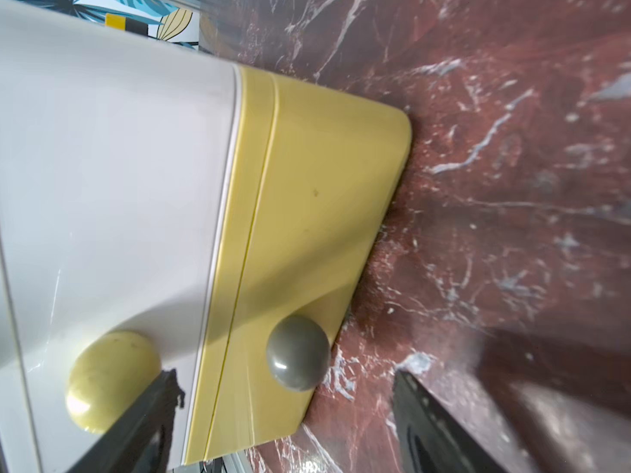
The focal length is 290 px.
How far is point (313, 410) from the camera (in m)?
0.183
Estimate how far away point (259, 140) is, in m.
0.092
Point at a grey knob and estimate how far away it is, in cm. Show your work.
Position in the image: (298, 352)
Endpoints: (268, 340), (328, 366)
Apparent size = √((328 - 268)² + (366 - 340)²) = 65 px
True size ≈ 2.8 cm
Depth = focal length · true size / apparent size = 290 · 2.8 / 65 = 12.5 cm
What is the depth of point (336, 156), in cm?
10.6
